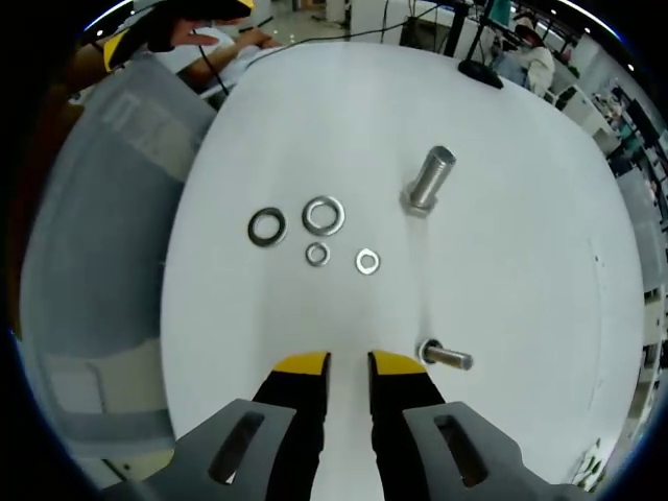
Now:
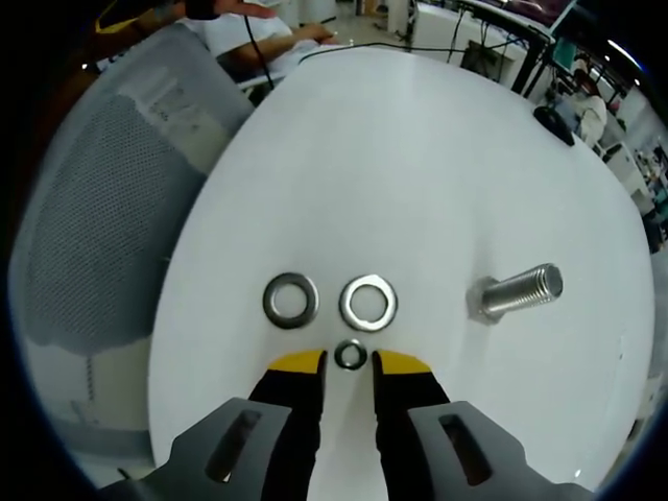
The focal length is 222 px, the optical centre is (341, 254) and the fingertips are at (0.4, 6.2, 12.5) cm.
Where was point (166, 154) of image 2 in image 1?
[148, 170]
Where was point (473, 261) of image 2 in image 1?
[402, 175]
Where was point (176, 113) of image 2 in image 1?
[152, 131]
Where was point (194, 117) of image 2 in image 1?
[168, 130]
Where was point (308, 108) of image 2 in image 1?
[260, 103]
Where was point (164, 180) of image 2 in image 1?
[149, 193]
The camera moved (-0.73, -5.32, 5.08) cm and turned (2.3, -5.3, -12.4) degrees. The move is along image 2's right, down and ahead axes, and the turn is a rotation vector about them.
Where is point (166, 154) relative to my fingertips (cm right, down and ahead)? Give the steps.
Match in image 1: (148, 170)
Lens distortion: too large to triangulate
Depth ≈ 14.7 cm
Right of the camera ≈ -16.8 cm
Down from the camera ≈ -9.6 cm
Offset = (right, down, depth) - fingertips = (-16.8, -9.6, 14.7) - (0.4, 6.2, 12.5) = (-17.2, -15.8, 2.2) cm
Between the fingers? no
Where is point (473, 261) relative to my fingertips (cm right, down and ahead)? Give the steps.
Match in image 1: (402, 175)
Lens distortion: too large to triangulate
Depth ≈ 13.8 cm
Right of the camera ≈ 9.4 cm
Down from the camera ≈ 0.5 cm
Offset = (right, down, depth) - fingertips = (9.4, 0.5, 13.8) - (0.4, 6.2, 12.5) = (9.0, -5.7, 1.3) cm
Between the fingers? no
